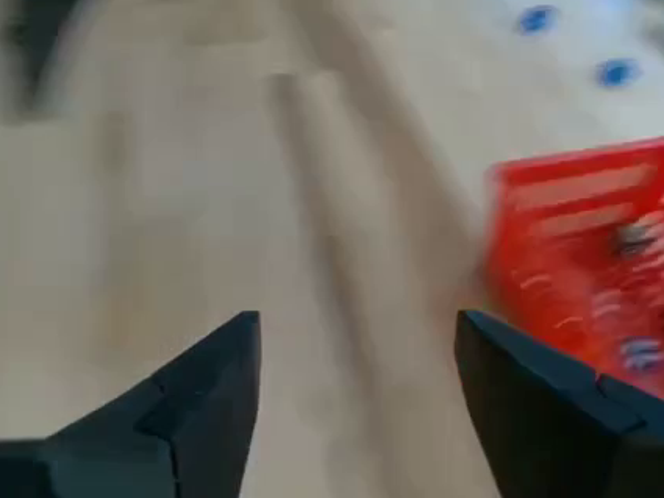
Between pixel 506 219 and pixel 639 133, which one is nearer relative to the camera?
pixel 506 219

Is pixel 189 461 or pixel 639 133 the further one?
pixel 639 133

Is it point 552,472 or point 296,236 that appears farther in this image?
point 296,236

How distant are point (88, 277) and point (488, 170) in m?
0.22

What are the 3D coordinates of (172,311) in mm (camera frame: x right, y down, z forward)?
(-71, 28, 224)

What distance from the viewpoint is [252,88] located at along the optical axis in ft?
1.06

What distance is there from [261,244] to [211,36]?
0.613ft

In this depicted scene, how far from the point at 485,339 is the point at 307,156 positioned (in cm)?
21.5

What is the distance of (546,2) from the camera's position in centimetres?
42.7

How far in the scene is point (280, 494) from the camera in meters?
0.18

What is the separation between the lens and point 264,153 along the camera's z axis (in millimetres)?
289

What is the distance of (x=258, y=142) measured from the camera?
293mm

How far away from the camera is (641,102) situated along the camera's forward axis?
0.35 m

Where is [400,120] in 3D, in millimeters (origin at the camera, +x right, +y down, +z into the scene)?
(43, -80, 317)

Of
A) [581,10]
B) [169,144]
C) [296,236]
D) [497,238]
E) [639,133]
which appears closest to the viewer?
[497,238]

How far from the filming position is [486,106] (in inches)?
13.14

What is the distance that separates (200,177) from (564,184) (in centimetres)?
18.3

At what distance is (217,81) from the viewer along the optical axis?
323 millimetres

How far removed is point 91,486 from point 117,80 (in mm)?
323

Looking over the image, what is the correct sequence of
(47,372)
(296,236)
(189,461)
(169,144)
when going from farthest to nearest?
1. (169,144)
2. (296,236)
3. (47,372)
4. (189,461)

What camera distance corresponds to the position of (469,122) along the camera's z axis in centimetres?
32.3

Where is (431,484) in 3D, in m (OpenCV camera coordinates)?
(0.038, 0.089, 0.192)

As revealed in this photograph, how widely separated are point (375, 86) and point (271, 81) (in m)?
0.07
